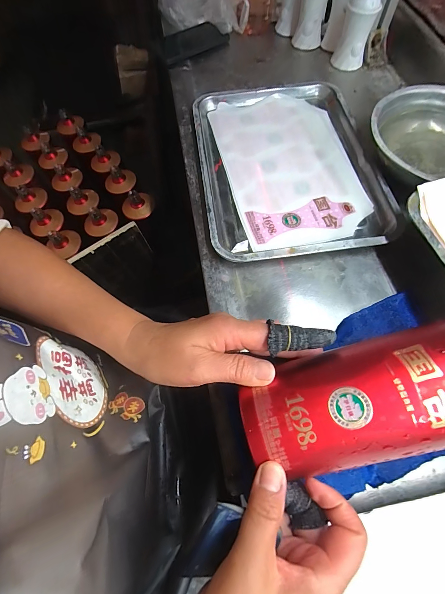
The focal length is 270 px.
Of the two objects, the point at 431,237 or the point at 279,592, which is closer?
the point at 279,592

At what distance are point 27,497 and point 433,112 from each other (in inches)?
25.66

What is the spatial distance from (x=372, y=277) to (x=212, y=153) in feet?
1.00

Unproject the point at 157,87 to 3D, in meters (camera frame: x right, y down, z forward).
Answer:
(-0.186, -0.601, 0.782)

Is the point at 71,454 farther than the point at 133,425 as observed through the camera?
No

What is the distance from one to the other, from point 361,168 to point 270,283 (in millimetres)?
246

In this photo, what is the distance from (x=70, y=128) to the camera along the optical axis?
79.4 centimetres

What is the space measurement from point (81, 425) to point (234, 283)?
21.8 centimetres

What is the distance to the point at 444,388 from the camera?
17.0 cm

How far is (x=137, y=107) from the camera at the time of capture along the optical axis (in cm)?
145.2

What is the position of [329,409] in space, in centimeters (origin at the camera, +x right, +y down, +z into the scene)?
(7.1, 7.5, 18.1)

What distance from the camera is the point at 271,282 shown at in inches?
13.82

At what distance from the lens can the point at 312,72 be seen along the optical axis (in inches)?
20.78

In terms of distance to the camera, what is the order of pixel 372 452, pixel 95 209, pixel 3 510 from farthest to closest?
pixel 95 209 → pixel 372 452 → pixel 3 510

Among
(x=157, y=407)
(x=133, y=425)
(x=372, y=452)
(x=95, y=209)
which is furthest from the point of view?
(x=95, y=209)

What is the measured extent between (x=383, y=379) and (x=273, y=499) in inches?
4.11

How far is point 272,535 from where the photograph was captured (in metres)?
0.16

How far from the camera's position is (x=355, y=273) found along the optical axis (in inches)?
13.90

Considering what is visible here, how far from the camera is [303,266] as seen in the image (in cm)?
35.9

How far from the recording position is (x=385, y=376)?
0.594 feet

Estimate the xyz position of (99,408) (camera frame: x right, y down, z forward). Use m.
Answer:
(-0.112, 0.101, 0.248)

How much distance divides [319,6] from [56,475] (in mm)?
793

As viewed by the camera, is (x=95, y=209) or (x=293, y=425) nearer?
(x=293, y=425)
